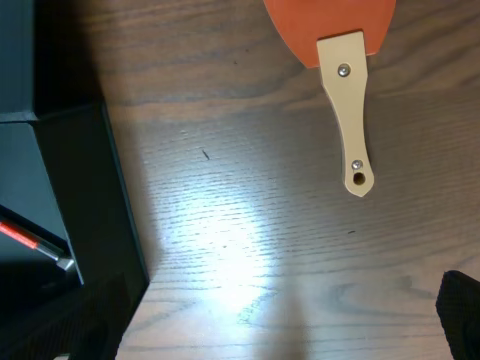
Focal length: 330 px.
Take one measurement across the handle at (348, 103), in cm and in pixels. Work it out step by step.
True size ≈ 12.6 cm
Edge pixels: (339, 36), (361, 196)
Size in pixels = sqrt((361 - 339)^2 + (196 - 36)^2) = 162 px
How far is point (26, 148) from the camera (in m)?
0.27
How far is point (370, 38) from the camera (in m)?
0.23
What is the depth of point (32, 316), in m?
0.07
